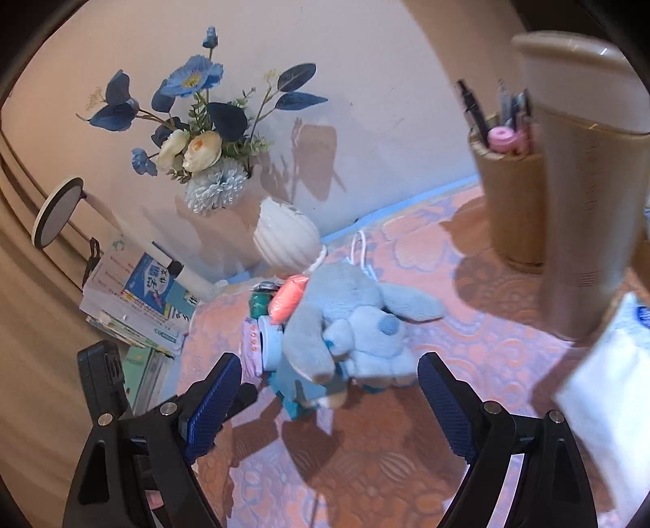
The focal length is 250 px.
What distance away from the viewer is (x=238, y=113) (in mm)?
220

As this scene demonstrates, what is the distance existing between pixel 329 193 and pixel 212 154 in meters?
0.204

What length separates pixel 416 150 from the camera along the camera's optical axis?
299mm

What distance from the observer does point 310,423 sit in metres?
0.227

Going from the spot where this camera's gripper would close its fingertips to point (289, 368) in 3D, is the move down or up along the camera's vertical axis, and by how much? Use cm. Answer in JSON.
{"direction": "down", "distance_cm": 3.9}

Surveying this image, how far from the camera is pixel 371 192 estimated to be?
0.370m

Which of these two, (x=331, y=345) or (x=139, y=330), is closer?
(x=331, y=345)

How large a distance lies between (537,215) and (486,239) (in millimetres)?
98

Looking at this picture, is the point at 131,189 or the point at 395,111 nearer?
the point at 395,111

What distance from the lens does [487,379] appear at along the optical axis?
15.7cm

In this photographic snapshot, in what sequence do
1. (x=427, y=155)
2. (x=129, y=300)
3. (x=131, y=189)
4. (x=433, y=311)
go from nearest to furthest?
(x=433, y=311)
(x=427, y=155)
(x=131, y=189)
(x=129, y=300)

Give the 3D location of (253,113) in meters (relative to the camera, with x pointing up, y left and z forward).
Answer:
(0.210, 0.090, 0.238)

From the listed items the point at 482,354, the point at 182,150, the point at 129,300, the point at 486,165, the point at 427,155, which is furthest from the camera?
the point at 129,300

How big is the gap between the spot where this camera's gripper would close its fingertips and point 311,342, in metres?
0.045

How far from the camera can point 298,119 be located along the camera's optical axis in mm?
286

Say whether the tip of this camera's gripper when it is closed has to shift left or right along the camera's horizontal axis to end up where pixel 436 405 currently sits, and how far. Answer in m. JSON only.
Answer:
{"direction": "right", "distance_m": 0.042}

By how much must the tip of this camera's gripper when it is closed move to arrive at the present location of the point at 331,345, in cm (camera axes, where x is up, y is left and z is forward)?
(-0.7, -0.2, 5.5)

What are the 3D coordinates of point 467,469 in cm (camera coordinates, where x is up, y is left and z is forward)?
(-13.2, -10.1, 12.4)

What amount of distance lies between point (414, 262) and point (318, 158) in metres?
0.208

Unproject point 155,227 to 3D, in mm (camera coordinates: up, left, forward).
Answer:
(143, 411, 480)

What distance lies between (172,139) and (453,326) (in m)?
0.366

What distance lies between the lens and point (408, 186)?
34.9 cm

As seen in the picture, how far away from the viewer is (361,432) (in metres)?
0.193

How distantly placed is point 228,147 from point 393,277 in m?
0.244

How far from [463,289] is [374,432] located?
0.153 m

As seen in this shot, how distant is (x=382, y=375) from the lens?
0.174m

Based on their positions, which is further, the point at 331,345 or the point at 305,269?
the point at 305,269
